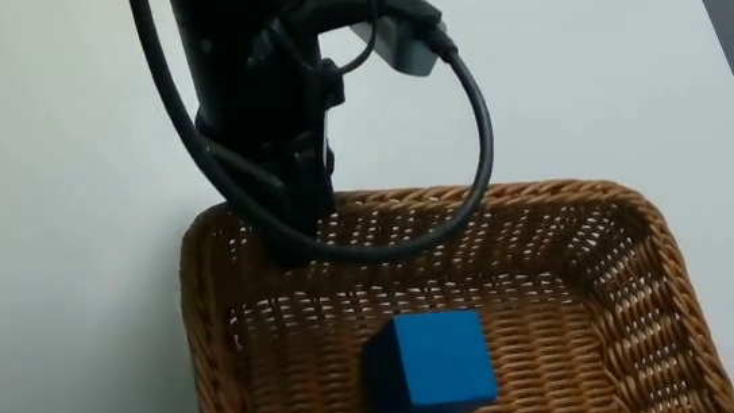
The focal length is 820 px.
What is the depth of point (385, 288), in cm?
51.8
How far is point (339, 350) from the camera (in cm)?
49.3
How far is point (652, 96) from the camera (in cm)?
64.8
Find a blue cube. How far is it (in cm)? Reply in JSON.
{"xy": [427, 363], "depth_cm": 44.0}
